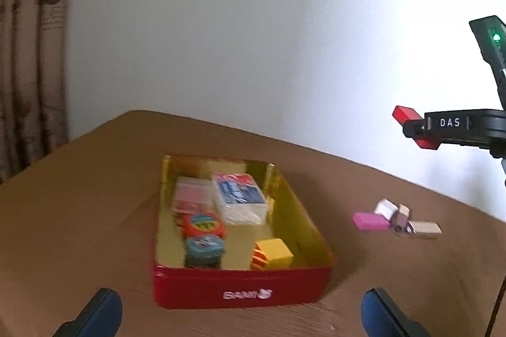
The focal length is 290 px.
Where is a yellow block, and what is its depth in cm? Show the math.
Position in the image: (272, 254)
Endpoints: (252, 254), (292, 254)
Apparent size = 292 - 252 = 40 px
Actual size ~ 4.6 cm
Depth = focal length * actual size / apparent size = 290 * 4.6 / 40 = 33.4 cm
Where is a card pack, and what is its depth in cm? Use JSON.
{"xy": [238, 196], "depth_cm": 39.9}
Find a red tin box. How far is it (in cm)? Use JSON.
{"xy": [238, 291], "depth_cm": 27.1}
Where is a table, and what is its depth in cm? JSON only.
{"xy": [57, 227], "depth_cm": 33.1}
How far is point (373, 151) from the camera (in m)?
0.668
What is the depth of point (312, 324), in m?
0.290
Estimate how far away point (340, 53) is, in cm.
57.2
